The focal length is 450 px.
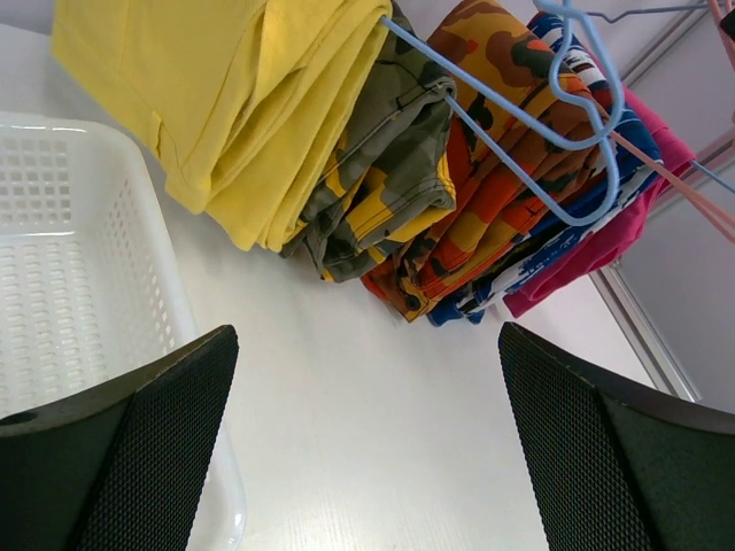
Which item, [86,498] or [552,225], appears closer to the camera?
[86,498]

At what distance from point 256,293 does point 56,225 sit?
0.621 feet

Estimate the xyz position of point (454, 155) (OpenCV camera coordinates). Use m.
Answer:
(0.082, -0.122, 0.441)

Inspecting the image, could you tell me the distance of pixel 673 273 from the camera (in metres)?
0.797

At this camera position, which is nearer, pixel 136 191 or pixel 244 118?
pixel 244 118

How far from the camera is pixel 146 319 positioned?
33.9 cm

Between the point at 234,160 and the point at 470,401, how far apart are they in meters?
0.375

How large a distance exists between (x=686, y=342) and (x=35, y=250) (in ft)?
3.104

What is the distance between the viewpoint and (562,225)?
0.440 metres

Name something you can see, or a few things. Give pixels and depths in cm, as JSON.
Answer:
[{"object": "yellow trousers", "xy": [217, 102], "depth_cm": 29.7}]

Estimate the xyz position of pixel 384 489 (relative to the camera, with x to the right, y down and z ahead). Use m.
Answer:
(0.012, 0.198, 0.420)

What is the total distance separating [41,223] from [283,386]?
0.855 ft

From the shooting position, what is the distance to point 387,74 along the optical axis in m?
0.289

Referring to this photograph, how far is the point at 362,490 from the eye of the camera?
16.16 inches

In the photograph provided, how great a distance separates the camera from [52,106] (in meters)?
0.473

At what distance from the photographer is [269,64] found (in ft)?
0.830

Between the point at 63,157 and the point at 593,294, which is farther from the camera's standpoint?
the point at 593,294

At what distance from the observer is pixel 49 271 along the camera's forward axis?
382 millimetres
